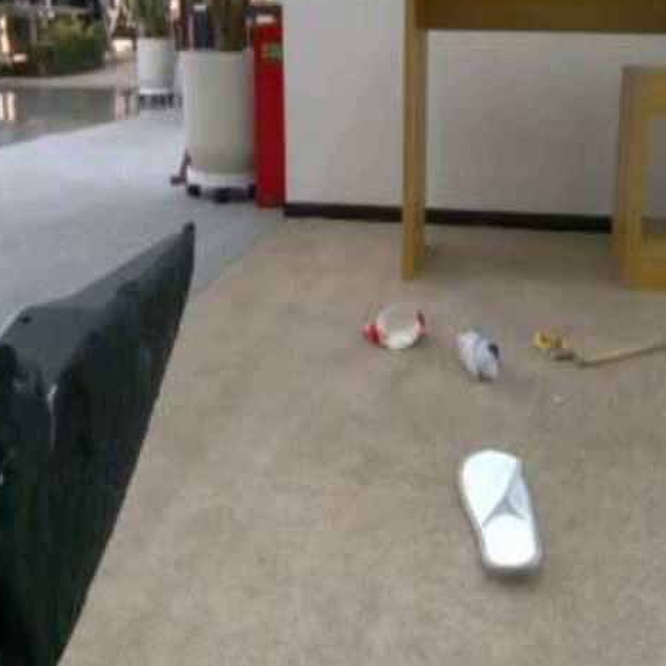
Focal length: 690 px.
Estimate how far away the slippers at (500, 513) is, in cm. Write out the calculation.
Physical size ≈ 9.4 cm
Edge pixels: (470, 521), (532, 505)
Size in pixels = √((532 − 470)² + (521 − 505)²) = 64 px
Depth = focal length × physical size / size in pixels = 690 × 9.4 / 64 = 101.3 cm
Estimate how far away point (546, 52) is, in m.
2.397
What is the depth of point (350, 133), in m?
2.516
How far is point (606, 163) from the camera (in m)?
2.440
